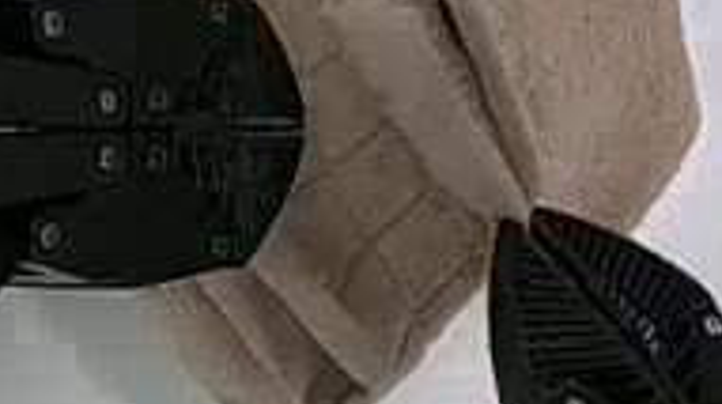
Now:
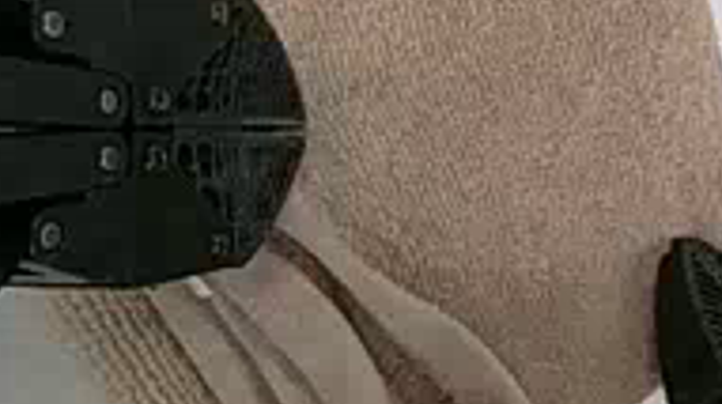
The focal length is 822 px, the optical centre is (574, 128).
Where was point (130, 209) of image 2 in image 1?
on the gripper
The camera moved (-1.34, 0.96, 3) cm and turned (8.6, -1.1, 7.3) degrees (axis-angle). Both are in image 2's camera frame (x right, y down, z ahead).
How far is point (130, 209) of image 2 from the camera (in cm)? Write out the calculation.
Same point in image 1: it moves with the camera, so can't triangulate
Estimated depth ≈ 13.7 cm
